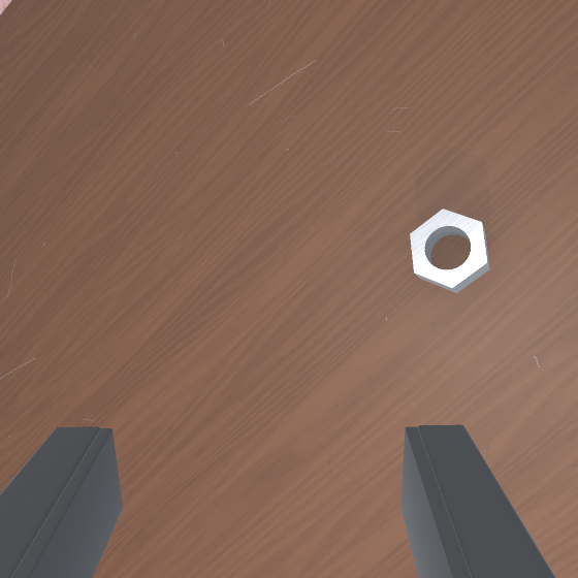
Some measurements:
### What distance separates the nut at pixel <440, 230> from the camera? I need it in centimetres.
31.6 centimetres

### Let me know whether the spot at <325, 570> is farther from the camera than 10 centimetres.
yes

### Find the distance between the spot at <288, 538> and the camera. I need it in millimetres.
340 millimetres

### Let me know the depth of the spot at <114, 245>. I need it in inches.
16.7 inches

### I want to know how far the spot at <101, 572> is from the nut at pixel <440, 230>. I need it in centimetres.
31.7 centimetres

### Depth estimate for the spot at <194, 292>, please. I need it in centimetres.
39.1 centimetres

